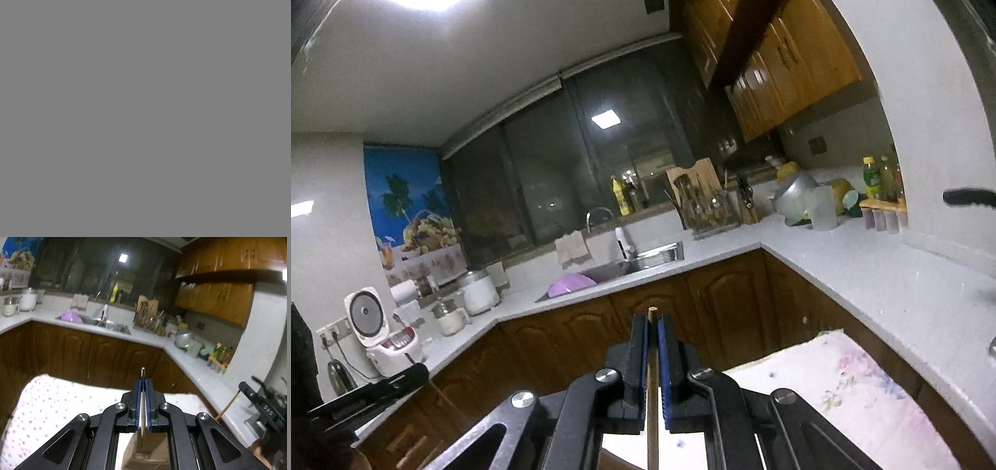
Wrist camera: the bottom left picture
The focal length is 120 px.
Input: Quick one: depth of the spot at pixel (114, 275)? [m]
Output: 1.46 meters.
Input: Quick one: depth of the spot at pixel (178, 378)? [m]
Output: 0.91 meters.
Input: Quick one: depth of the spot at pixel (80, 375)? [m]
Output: 1.20 meters.
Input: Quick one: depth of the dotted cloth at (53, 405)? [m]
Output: 0.30 meters.
